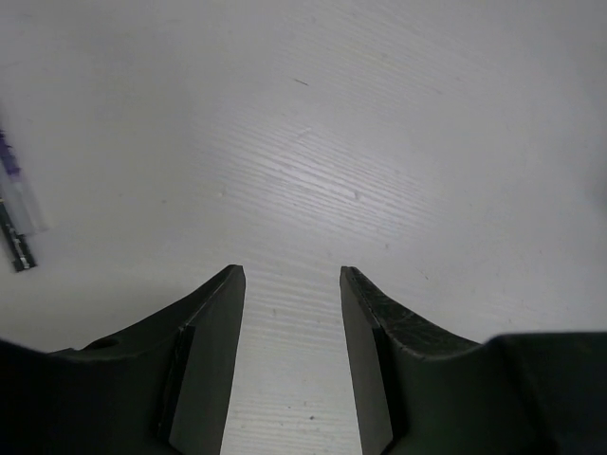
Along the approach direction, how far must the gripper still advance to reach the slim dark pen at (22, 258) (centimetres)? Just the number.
2.6
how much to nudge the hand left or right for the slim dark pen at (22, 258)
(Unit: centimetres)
left by 13.8
